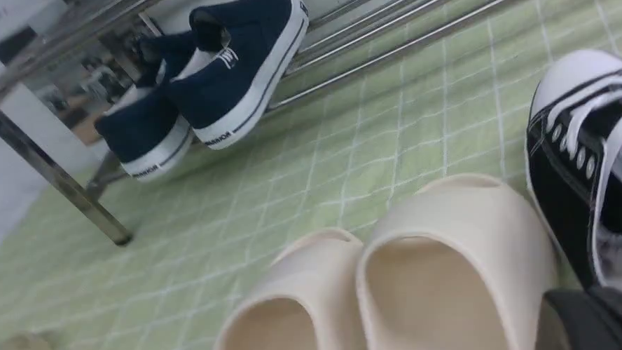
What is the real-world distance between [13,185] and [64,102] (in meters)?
0.29

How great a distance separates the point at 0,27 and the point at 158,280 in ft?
1.78

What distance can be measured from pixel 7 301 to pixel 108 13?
1.264ft

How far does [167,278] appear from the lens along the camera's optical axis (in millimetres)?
622

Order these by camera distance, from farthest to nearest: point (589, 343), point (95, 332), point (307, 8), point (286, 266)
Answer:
point (307, 8), point (95, 332), point (286, 266), point (589, 343)

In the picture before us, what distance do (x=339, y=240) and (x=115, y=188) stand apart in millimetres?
503

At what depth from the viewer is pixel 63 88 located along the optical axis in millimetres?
909

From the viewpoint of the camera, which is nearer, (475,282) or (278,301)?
(475,282)

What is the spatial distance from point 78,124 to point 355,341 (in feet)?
2.30

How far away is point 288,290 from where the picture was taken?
38.7cm

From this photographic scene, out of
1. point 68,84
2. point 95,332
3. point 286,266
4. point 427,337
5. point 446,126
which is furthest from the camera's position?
point 68,84

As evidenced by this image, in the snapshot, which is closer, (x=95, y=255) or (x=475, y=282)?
(x=475, y=282)

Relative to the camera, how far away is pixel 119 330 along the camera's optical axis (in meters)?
0.60

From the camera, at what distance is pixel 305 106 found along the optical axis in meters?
0.72

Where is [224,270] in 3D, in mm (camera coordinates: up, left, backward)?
(-87, 78, -576)

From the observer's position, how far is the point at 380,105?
63.0cm

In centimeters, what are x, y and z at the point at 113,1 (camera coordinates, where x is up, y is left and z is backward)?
(17.9, 20.3, -66.3)

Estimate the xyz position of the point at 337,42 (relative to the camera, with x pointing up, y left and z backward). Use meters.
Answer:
(0.161, -0.033, -0.774)

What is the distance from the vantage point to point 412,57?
2.174 ft

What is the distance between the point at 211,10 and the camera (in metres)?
0.68

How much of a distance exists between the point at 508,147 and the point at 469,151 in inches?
1.27

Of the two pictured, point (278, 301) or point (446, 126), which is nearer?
point (278, 301)

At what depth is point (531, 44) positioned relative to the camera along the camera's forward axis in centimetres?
55.7
